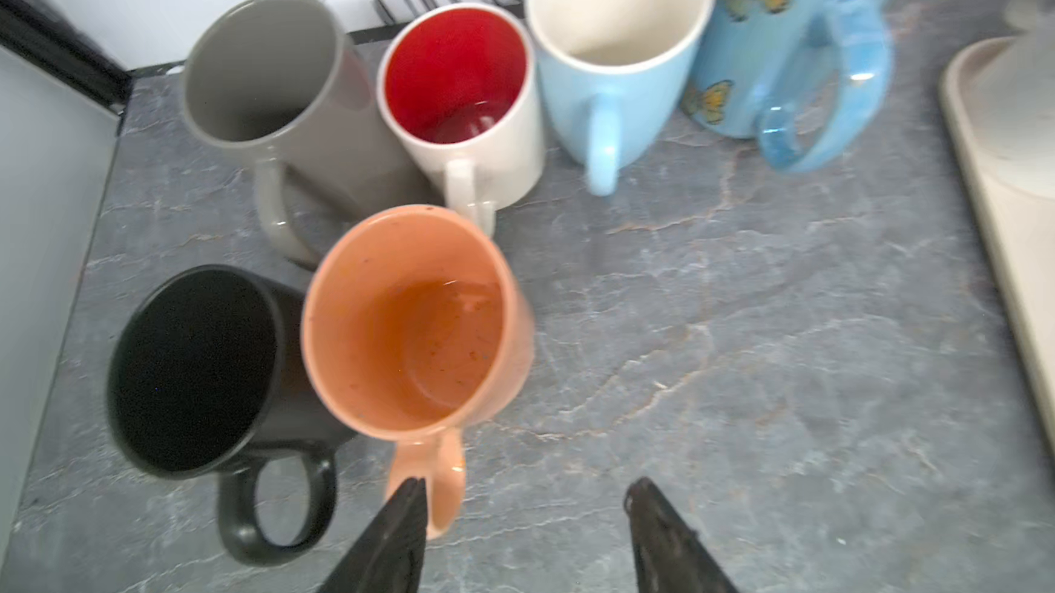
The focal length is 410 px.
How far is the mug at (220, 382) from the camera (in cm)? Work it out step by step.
Actual size ≈ 12.7 cm
Edge pixels: (139, 306), (336, 490)
Size in pixels = √((336 − 139)² + (490 − 306)²) = 270 px
Distance from the camera = focal length × actual size / size in pixels = 410 × 12.7 / 270 = 19.3 cm
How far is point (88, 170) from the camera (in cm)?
37.4
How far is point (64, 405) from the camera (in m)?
0.279
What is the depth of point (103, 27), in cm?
35.9
